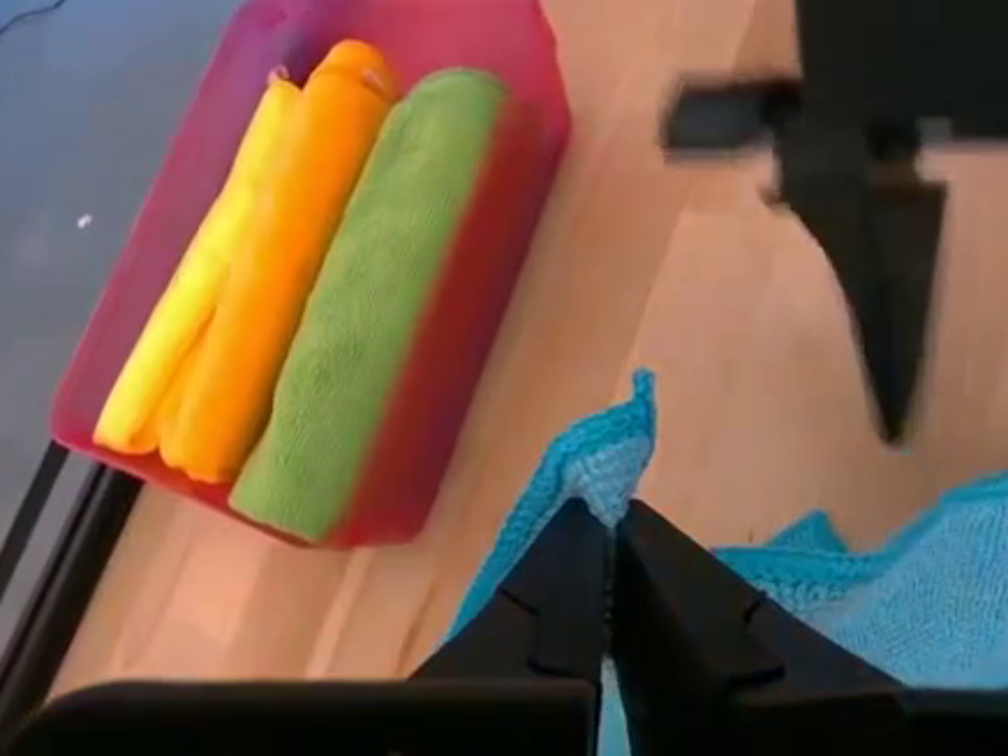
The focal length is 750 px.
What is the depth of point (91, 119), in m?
2.019
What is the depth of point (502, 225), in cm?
33.3
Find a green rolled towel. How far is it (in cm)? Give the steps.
Position in the image: (373, 292)
Edges: (281, 529), (462, 69)
Size in the image = sqrt((462 - 281)^2 + (529 - 69)^2) = 494 px
Real size ≈ 20.5 cm
Depth = focal length * real size / size in the image = 750 * 20.5 / 494 = 31.1 cm
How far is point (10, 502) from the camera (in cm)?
171.4
